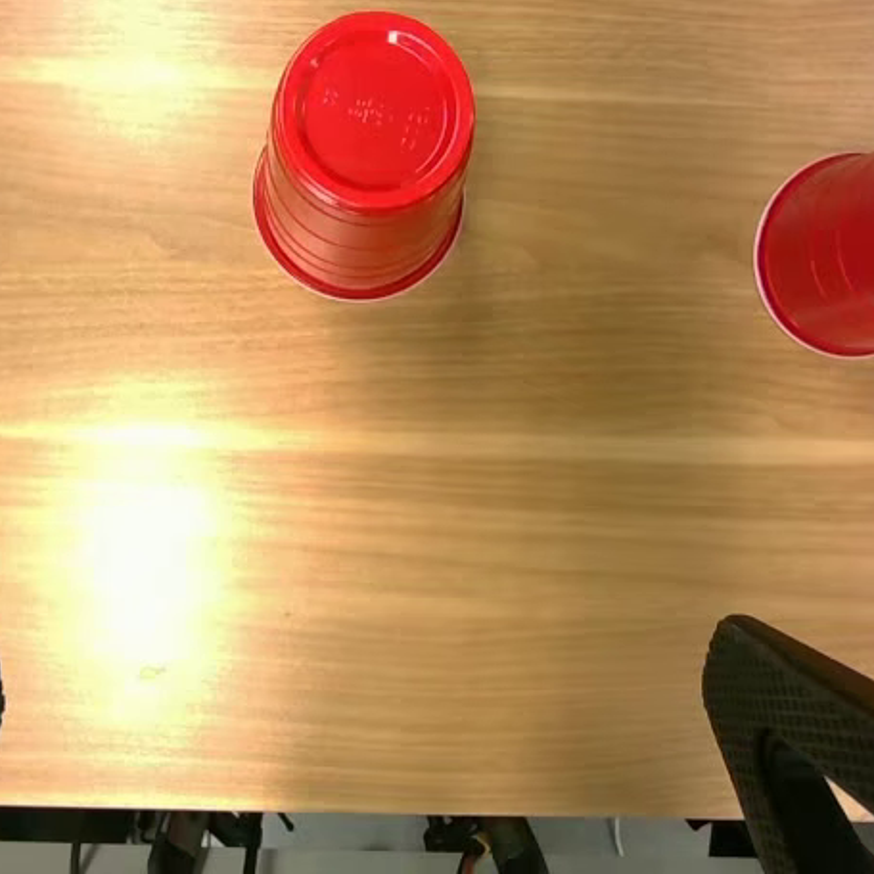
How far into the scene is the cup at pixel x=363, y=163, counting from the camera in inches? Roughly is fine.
9 inches

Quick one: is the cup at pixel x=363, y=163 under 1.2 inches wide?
no

